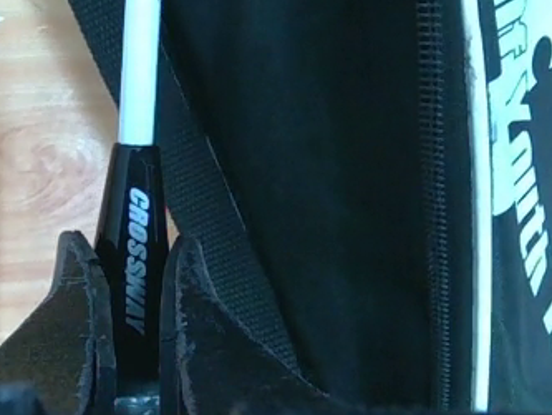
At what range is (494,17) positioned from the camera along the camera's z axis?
0.526 feet

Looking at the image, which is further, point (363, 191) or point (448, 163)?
point (363, 191)

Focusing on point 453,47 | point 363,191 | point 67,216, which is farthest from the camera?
point 363,191

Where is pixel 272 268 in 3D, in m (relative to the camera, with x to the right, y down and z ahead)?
(-0.002, 0.021, 0.260)

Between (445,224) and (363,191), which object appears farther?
(363,191)

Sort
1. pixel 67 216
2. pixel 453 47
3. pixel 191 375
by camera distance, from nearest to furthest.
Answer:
pixel 191 375
pixel 453 47
pixel 67 216

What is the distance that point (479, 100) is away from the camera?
5.79 inches

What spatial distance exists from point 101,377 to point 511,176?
123 millimetres

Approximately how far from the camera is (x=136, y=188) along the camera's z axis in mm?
119

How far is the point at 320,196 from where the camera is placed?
26.0 centimetres

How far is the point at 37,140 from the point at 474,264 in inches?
5.51

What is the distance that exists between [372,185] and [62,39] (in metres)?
0.119

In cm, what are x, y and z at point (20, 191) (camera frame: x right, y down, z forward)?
(-8.4, -0.5, 22.6)

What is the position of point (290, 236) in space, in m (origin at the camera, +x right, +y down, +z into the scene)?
(0.004, 0.010, 0.260)

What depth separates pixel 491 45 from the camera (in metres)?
0.160

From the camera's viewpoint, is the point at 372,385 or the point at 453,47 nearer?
the point at 453,47

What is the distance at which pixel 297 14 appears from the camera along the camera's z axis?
0.243 metres

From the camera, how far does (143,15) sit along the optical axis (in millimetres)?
121

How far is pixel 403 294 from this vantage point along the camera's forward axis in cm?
27.6

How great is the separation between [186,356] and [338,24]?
0.183m

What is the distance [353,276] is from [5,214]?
126 mm

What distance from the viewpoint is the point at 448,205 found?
0.151 m
